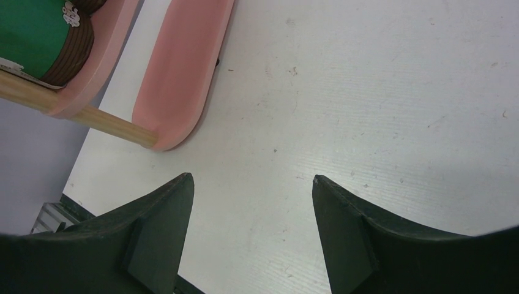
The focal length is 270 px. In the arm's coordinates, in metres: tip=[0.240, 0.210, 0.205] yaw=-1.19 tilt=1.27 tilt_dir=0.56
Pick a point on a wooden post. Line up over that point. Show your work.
Wooden post: pixel (22, 92)
Where the gripper would land: (339, 212)
Error right in the image ≈ -0.299 m
Error up in the image ≈ 0.133 m
Image right, in the arm's axes = (cos(yaw), sin(yaw)) = (cos(-1.19), sin(-1.19)) = (0.372, -0.928)
Image up, in the arm's axes = (-sin(yaw), cos(yaw)) = (0.928, 0.372)
Move = error right × image right + error up × image up = -0.299 × (0.372, -0.928) + 0.133 × (0.928, 0.372) = (0.012, 0.327) m
Target = tip + move = (0.240, 0.210) + (0.012, 0.327) = (0.252, 0.537) m
Distance to move = √(0.012² + 0.327²) = 0.327 m
Lined up before the move (within 0.02 m)? 0.327 ≥ 0.02, so no
